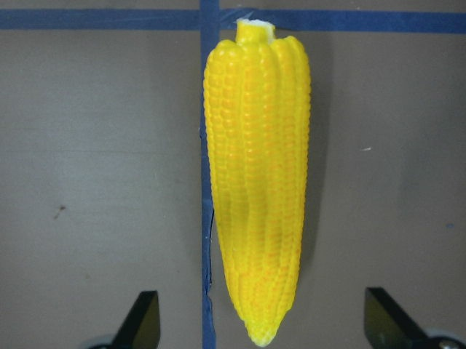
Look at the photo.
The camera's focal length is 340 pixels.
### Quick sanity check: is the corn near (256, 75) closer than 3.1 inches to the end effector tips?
No

